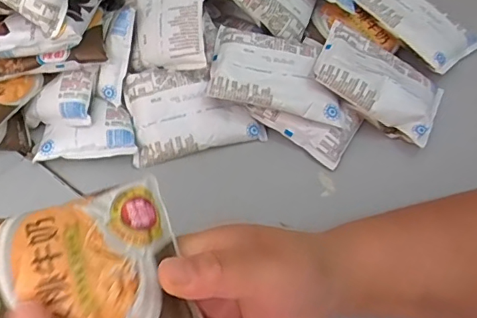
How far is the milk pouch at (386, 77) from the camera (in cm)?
46.7
